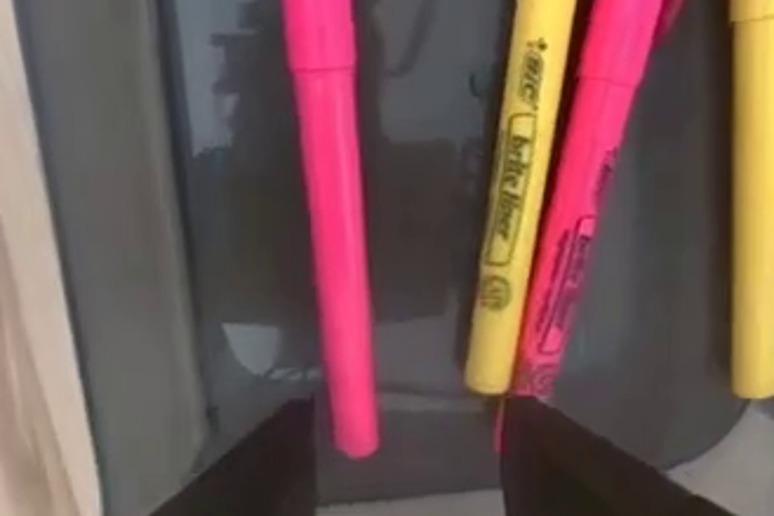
Keeping the camera still, which direction would the yellow marker at (544, 57) have to move to be centred left-to-right in the image? Pick left or right.
A) left
B) right
A
Gripper should close in on the yellow marker at (544, 57). Down or up in the image?
A) down
B) up
B
If the robot picked up the yellow marker at (544, 57), which horizontal direction would it need to carry it to reach the pink marker at (339, 314)?
A) left
B) right
A
To head to the yellow marker at (544, 57), should the pink marker at (339, 314) move down or up in the image?
A) up
B) down
A
